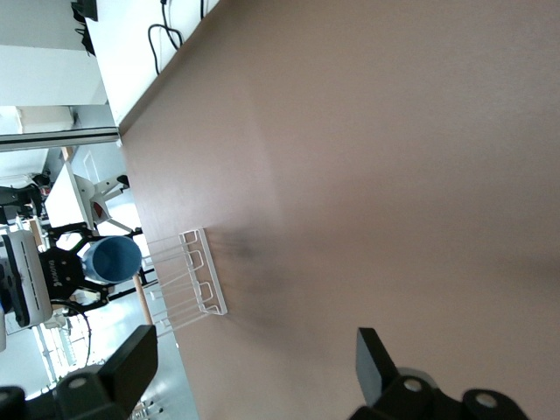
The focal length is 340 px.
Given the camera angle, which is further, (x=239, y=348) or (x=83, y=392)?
(x=239, y=348)

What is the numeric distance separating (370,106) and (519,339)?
321 millimetres

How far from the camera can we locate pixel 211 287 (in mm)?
906

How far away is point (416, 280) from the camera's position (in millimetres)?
444

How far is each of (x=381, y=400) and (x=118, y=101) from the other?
4.111ft

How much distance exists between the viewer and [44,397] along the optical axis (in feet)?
0.344

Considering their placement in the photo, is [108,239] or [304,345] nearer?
[108,239]

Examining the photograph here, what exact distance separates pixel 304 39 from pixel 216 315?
0.721 metres

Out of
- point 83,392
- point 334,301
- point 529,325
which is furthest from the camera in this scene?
point 334,301

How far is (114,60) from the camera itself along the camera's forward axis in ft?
3.512

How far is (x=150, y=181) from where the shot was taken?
3.501ft

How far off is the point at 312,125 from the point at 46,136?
97.1 cm

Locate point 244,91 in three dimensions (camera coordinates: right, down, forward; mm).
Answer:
(-69, -221, 624)

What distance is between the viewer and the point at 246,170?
26.54 inches

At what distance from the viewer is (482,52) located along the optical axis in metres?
0.333

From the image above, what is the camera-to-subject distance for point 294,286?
64.4 centimetres

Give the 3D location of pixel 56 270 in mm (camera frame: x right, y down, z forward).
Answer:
(-308, 81, 458)

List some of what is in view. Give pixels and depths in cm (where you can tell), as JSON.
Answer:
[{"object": "cup", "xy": [112, 256]}, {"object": "rack", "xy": [188, 284], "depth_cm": 102.0}]
